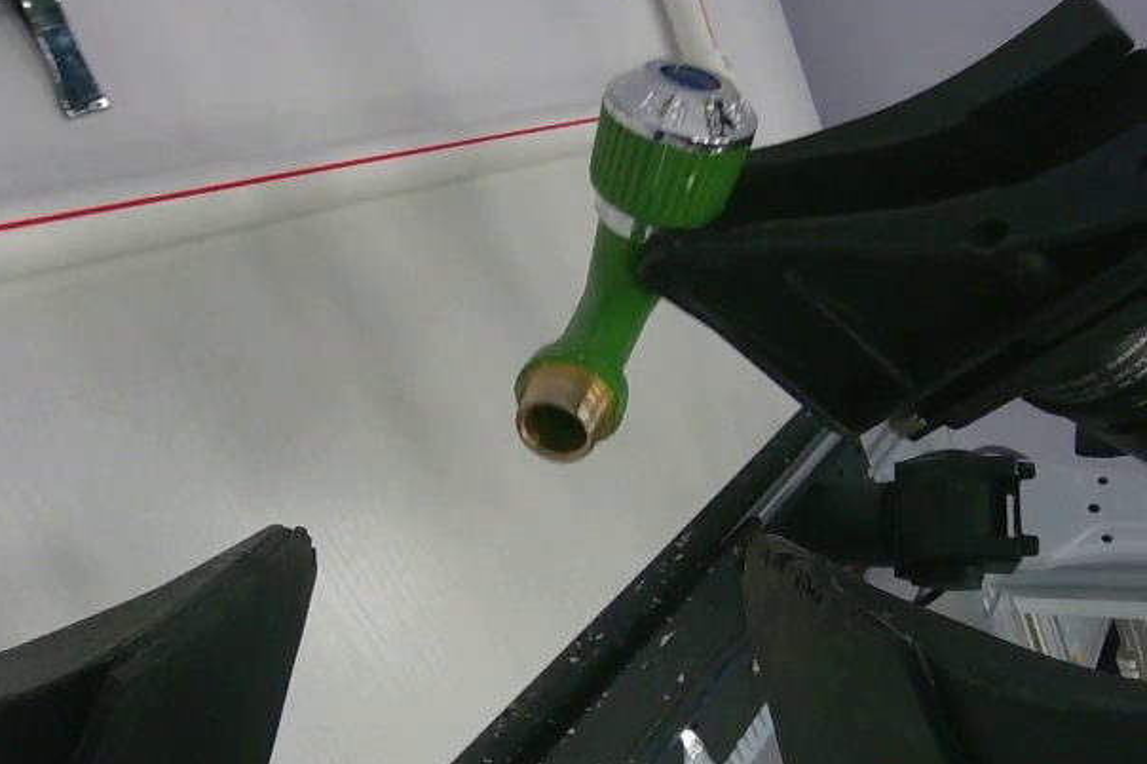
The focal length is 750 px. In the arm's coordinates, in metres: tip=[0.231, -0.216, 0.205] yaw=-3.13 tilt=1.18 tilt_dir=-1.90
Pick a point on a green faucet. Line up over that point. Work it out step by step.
Green faucet: at (625, 278)
Going straight down, the gripper lands at: (221, 567)
Gap right in the picture ≈ 0.043 m
Gap up in the picture ≈ 0.072 m
Picture right, in the arm's axes = (cos(yaw), sin(yaw)) = (cos(-3.13), sin(-3.13)) = (-1.000, -0.012)
Picture up, in the arm's axes = (-sin(yaw), cos(yaw)) = (0.012, -1.000)
Move = gap right · picture right + gap up · picture up = 0.043 · (-1.000, -0.012) + 0.072 · (0.012, -1.000) = (-0.042, -0.073) m
Goal = tip + move = (0.231, -0.216) + (-0.042, -0.073) = (0.189, -0.289) m
Distance to move = √((-0.042)² + (-0.073)²) = 0.084 m
Lined up before moving (within 0.02 m)? 0.084 ≥ 0.02, so no
